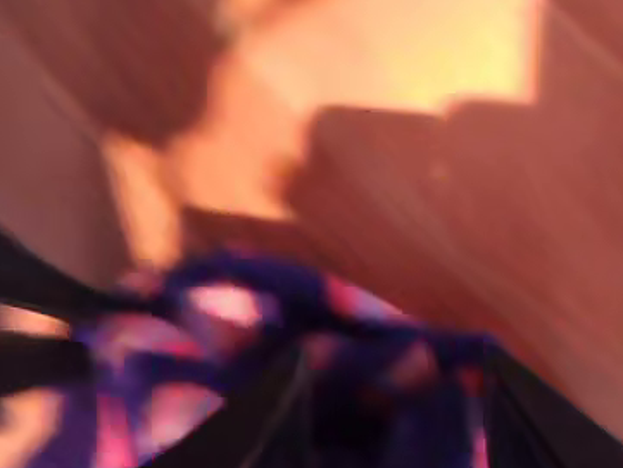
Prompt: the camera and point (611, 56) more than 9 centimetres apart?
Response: Yes

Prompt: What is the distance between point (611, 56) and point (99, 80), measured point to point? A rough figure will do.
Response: Approx. 12 centimetres

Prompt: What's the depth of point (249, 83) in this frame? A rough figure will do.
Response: Approx. 18 centimetres

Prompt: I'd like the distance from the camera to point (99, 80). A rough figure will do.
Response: Approx. 20 centimetres

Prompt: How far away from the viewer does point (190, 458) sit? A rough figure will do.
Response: Approx. 10 centimetres

